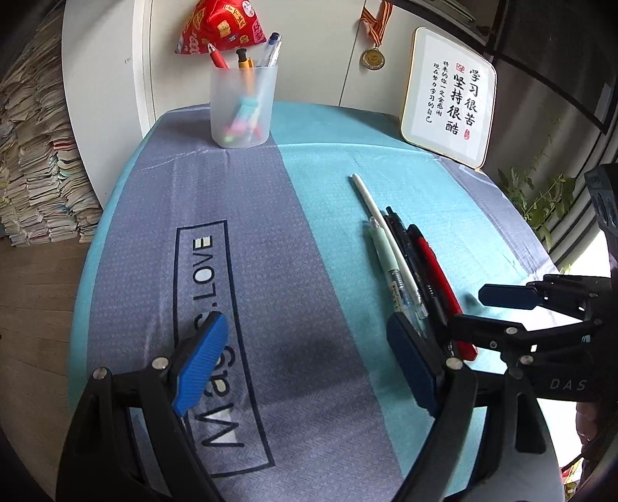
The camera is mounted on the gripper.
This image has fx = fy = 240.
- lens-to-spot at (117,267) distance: 12.6 cm.
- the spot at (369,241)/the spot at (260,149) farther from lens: The spot at (260,149).
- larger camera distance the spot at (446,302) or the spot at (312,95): The spot at (312,95).
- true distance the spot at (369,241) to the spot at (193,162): 18.9 cm.
